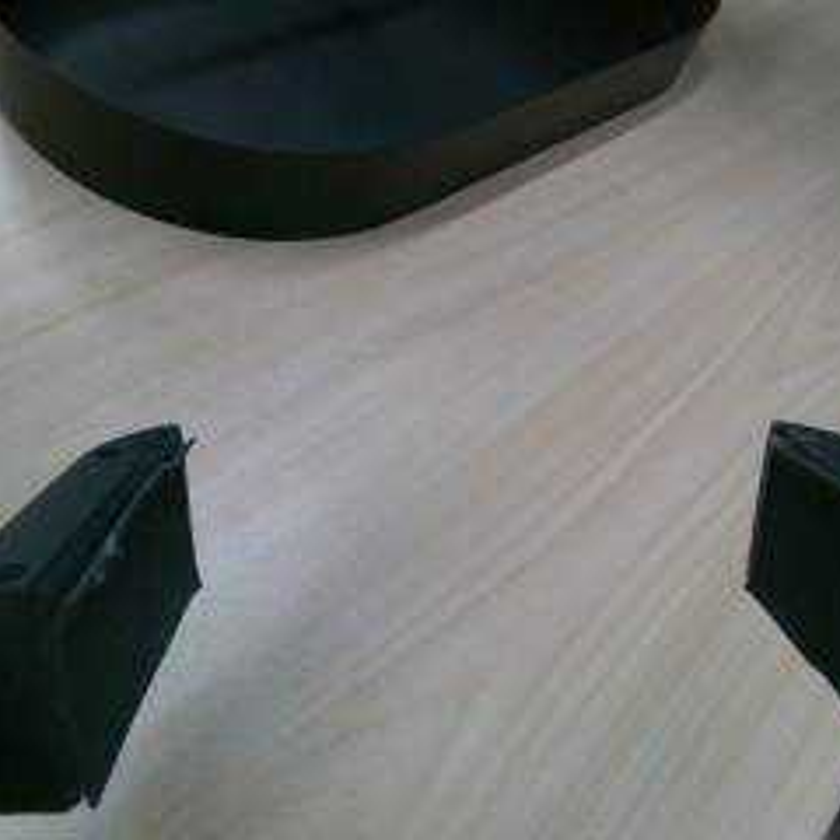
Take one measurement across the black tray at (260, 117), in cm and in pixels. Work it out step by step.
True span ≈ 19.0 cm
Edges: (12, 119), (600, 119)
Apparent span = 600 - 12 = 588 px
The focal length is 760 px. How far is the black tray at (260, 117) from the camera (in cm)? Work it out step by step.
Distance = focal length × true span / apparent span = 760 × 19.0 / 588 = 24.6 cm
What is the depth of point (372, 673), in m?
0.150
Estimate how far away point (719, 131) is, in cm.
30.3
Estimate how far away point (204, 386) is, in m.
0.175
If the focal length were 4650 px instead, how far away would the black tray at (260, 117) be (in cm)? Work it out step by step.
Distance = focal length × true span / apparent span = 4650 × 19.0 / 588 = 150.3 cm
